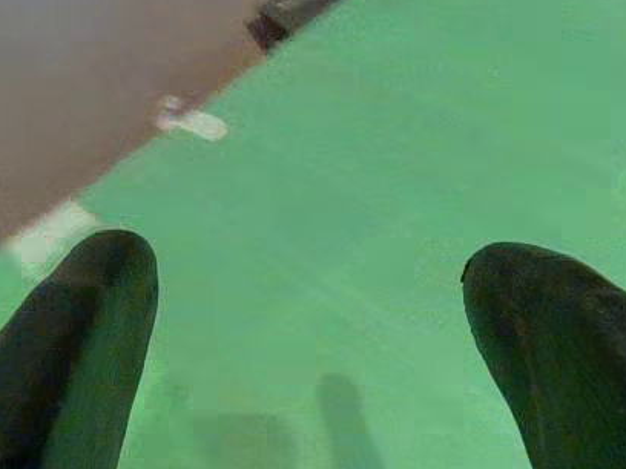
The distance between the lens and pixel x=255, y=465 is 241 mm.
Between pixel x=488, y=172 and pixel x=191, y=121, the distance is 184 mm.
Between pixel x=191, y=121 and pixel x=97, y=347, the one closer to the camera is pixel x=97, y=347.
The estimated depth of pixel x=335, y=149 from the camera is 347 mm.
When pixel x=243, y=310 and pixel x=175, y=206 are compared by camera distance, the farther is pixel x=175, y=206.
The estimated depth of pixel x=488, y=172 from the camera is 314 mm.
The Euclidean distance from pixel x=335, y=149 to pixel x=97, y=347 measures 284 mm.
